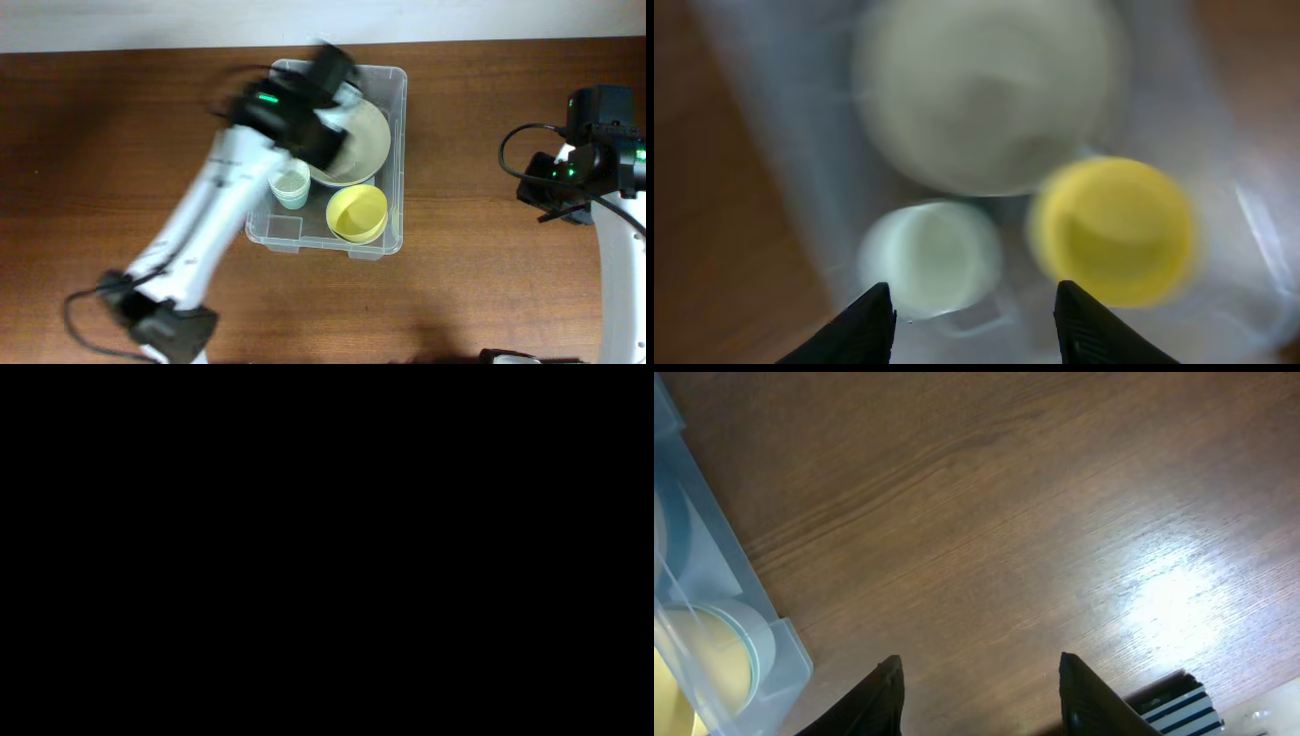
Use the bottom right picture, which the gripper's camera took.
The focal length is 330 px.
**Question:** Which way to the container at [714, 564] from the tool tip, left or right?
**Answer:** left

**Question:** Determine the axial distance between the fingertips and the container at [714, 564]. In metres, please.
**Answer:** 0.220 metres

